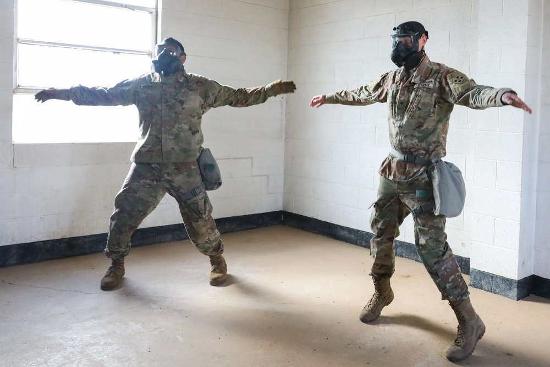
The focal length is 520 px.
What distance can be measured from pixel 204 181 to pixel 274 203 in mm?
2286

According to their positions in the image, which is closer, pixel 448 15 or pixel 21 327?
pixel 21 327

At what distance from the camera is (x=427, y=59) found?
10.3ft

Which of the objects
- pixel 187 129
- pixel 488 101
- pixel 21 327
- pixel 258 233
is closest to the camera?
pixel 488 101

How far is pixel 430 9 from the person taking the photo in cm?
461

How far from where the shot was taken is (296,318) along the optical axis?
349cm

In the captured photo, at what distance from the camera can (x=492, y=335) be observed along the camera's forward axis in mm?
3248

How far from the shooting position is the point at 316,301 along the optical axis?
3.82m

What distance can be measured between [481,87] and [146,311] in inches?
99.5

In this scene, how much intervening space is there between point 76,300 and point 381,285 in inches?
84.3

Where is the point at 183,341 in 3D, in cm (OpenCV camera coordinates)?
(-54, 94, 309)

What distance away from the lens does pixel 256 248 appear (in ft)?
17.1

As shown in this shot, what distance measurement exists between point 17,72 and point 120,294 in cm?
213

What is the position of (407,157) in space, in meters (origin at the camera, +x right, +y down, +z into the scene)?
(0.79, -0.15, 3.10)

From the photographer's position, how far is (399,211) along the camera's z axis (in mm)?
3256

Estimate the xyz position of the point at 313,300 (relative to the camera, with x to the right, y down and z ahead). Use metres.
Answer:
(0.29, 0.86, 3.83)

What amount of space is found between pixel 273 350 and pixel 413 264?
218 centimetres

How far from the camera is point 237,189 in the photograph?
5.84 m

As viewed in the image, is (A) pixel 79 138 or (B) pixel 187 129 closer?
(B) pixel 187 129

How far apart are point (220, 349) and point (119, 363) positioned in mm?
558

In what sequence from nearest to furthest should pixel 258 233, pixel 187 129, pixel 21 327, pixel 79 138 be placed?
1. pixel 21 327
2. pixel 187 129
3. pixel 79 138
4. pixel 258 233

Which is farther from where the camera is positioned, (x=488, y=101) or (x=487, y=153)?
(x=487, y=153)

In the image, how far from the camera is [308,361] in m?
2.88
